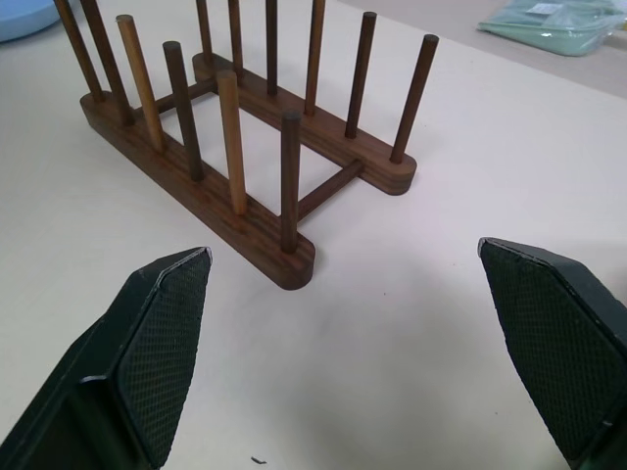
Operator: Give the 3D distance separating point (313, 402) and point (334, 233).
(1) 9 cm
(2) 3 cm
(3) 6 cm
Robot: 1
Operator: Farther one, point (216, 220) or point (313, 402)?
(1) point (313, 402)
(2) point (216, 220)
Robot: 2
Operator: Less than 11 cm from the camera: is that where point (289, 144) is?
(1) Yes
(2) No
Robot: 2
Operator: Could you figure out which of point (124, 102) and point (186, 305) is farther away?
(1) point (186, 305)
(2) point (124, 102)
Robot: 2
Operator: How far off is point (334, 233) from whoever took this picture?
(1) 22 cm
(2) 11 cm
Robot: 1
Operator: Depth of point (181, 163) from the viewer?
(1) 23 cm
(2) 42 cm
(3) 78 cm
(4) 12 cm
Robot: 1
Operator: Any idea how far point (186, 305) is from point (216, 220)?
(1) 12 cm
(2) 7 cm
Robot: 1
